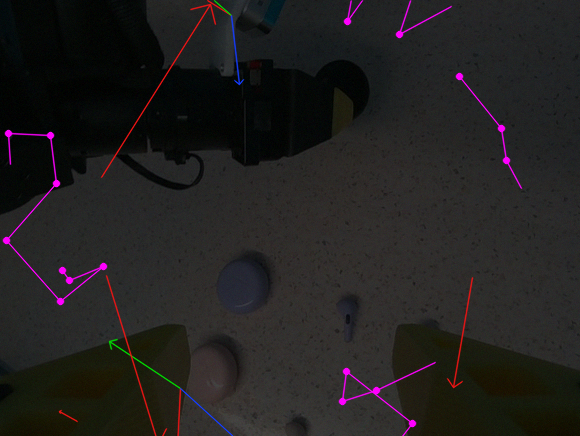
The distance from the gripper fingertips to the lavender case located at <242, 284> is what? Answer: 0.259 m.
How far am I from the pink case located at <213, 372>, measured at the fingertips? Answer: 0.278 m.
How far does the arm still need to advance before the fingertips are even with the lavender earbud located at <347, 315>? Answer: 0.167 m.
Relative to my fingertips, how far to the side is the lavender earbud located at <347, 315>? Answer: Right by 0.047 m.
